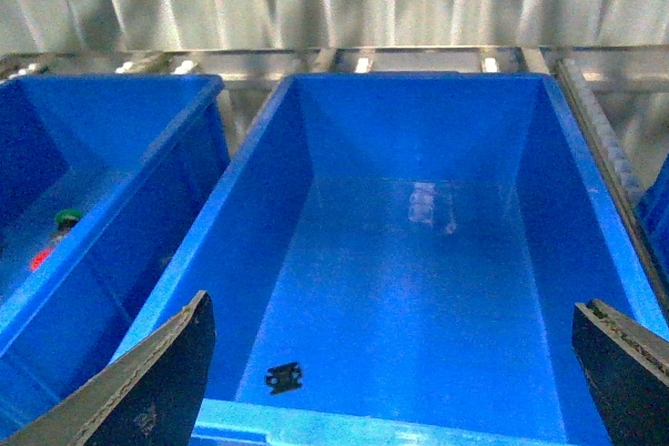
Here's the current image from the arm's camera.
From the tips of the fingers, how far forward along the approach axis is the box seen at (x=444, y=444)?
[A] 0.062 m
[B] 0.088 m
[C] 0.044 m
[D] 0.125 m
A
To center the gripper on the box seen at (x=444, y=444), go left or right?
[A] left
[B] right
B
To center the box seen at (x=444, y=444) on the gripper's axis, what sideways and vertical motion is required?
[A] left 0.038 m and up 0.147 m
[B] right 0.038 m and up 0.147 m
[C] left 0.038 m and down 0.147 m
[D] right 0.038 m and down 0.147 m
D
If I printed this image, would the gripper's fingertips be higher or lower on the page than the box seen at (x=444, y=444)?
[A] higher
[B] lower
A
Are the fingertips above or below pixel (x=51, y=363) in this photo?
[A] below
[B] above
B
